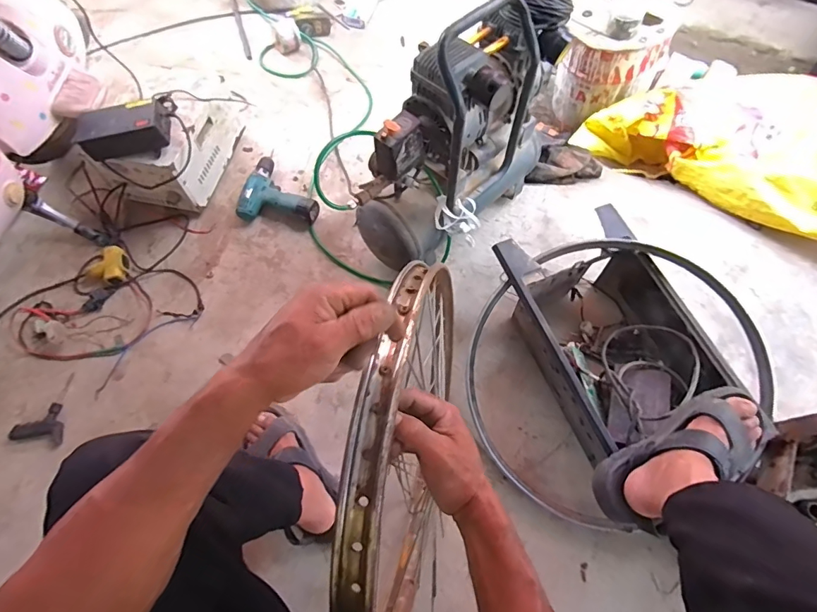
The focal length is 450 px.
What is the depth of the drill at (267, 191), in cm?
110.5
